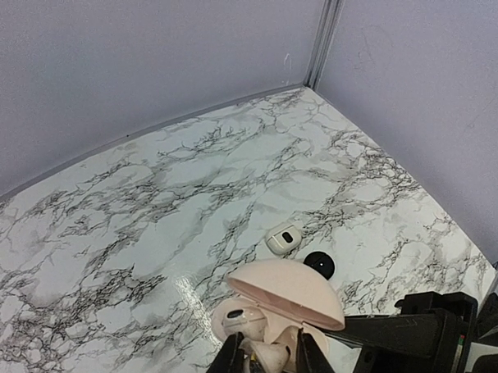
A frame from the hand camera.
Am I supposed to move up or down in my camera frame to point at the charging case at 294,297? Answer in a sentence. In the wrist camera frame, the gripper points at the charging case at 294,297 by going up.
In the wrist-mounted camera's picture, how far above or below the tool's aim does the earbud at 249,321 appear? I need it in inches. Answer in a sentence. According to the wrist camera, the earbud at 249,321 sits relative to the claw's center line at 0.3 inches up.
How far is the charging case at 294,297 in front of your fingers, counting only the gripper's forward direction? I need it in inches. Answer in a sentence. The charging case at 294,297 lies ahead of the gripper tips, along the gripper axis, by 0.3 inches.
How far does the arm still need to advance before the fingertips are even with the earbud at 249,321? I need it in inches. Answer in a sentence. The fingertips would draw level with the earbud at 249,321 after a forward move of 0.2 inches.
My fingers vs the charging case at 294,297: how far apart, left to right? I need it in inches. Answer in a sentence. Compared with the fingertips, the charging case at 294,297 sits off to the side by 0.3 inches right.
